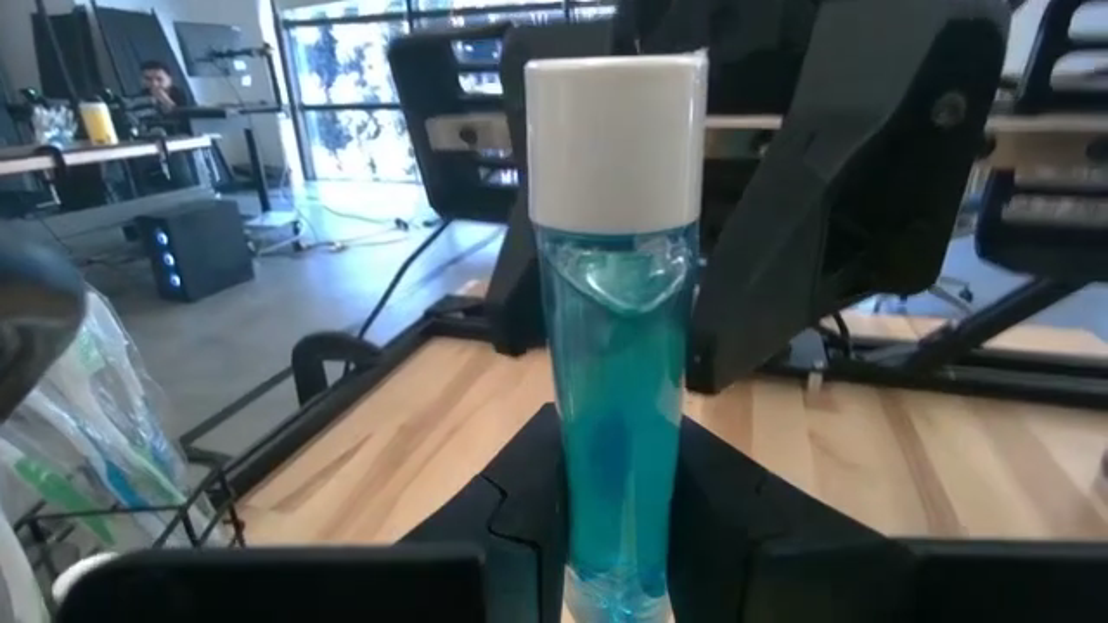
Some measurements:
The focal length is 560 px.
A gripper closing on the white cap needs an opening of about 2.0 cm.
The camera's distance to the white cap comes out to 5.6 cm.
